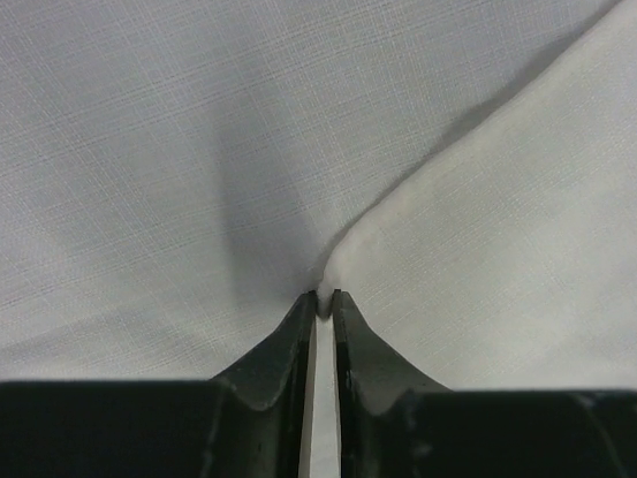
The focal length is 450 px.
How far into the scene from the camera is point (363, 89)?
128 mm

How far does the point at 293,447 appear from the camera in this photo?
0.075 m

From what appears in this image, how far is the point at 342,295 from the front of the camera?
143mm

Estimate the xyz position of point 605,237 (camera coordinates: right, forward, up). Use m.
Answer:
(0.103, 0.158, 0.000)

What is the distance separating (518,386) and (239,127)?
15.2cm

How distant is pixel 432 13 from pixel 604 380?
0.551ft

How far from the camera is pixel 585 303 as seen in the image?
16.9 centimetres

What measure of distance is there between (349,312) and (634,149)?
0.357 feet

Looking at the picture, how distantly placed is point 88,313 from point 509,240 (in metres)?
0.144

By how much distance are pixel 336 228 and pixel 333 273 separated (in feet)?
0.054

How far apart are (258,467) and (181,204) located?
97mm

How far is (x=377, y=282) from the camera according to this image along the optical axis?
15.5 centimetres

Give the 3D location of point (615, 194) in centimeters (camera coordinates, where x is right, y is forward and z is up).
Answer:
(10.1, 15.0, 1.5)

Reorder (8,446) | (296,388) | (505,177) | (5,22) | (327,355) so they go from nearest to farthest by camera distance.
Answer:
(8,446), (296,388), (5,22), (505,177), (327,355)

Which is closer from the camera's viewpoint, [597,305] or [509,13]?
[509,13]

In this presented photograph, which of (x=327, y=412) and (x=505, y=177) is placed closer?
(x=505, y=177)

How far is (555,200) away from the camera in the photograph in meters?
0.149

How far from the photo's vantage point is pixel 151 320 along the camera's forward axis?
153 mm

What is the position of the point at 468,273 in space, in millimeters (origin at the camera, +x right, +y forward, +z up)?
(53, 158, -12)

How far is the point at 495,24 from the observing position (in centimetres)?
12.4

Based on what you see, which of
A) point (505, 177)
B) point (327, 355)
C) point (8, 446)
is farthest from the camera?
point (327, 355)

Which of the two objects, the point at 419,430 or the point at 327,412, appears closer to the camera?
the point at 419,430

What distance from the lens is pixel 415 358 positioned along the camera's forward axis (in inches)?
6.78
